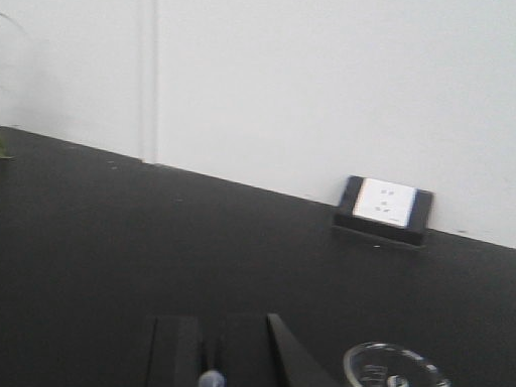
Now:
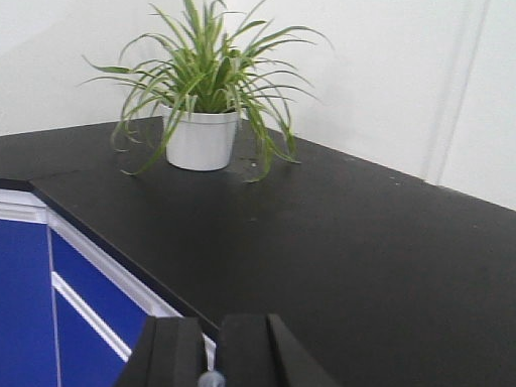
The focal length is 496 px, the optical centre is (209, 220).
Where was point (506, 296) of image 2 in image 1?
[192, 266]
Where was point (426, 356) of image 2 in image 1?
[97, 352]
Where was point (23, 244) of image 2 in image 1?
out of view
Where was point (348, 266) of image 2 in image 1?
[35, 269]
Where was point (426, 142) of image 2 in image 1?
[136, 122]
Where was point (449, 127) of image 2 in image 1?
[151, 105]
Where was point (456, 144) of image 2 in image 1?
[160, 121]
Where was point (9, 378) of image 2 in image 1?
out of view
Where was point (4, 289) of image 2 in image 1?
out of view
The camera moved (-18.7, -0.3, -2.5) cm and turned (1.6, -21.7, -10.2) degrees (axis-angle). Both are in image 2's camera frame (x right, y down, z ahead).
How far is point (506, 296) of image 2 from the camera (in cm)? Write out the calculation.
In image 1: (192, 266)
Lens distortion: small
With the camera's turn undone = (192, 266) rotated by (-1.6, 21.7, 10.2) degrees = (376, 297)
Shift in x = 376 - 506 = -130 px
Pixels from centre = 376 - 209 = 167 px
Depth = (focal length × move right - pixels from centre × move ahead) / shift = (496 × (-18.7) - 167 × (-2.5)) / (-130) = (-9275.2 - (-417.5)) / (-130) = -8857.7 / (-130) = 68.1 cm
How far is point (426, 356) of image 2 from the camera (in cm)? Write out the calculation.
In image 1: (97, 352)
Lens distortion: small
With the camera's turn undone = (97, 352) rotated by (-1.6, 21.7, 10.2) degrees = (264, 359)
Shift in x = 264 - 426 = -162 px
Pixels from centre = 264 - 209 = 55 px
Depth = (focal length × move right - pixels from centre × move ahead) / shift = (496 × (-18.7) - 55 × (-2.5)) / (-162) = (-9275.2 - (-137.5)) / (-162) = -9137.7 / (-162) = 56.4 cm
